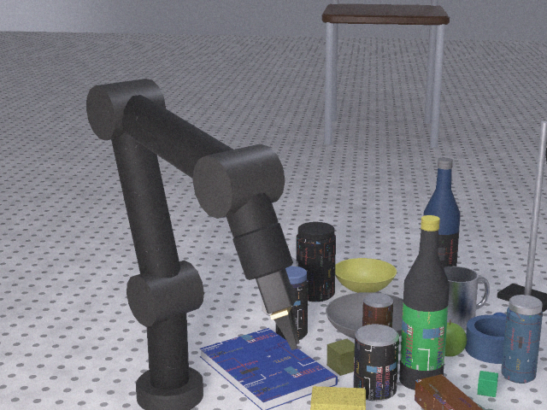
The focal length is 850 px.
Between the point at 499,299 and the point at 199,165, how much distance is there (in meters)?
0.92

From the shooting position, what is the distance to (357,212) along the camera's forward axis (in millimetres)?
2335

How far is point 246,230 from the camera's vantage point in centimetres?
111.6

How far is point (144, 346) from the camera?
1605mm

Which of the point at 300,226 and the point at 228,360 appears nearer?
the point at 228,360

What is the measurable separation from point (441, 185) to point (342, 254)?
0.39 m

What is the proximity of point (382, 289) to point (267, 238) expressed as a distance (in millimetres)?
757

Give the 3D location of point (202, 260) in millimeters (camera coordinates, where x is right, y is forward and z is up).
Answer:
(-166, 2005, -132)

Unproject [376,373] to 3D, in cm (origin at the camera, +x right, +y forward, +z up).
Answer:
(17.0, 139.3, -27.9)

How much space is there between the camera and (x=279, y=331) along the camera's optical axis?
1620 millimetres

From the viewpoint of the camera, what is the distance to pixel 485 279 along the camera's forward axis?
1.68 m

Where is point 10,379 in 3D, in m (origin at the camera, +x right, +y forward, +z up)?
(-0.458, 1.493, -0.305)

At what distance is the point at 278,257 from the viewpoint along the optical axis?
111.7cm

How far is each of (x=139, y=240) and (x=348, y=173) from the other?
4.720 ft

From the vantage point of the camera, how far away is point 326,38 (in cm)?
292.5

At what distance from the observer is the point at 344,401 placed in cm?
135.3

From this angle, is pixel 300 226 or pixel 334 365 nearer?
pixel 334 365

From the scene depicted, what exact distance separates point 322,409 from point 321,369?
14.1 cm

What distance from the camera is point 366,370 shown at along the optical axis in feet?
4.58

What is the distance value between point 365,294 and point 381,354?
0.35m
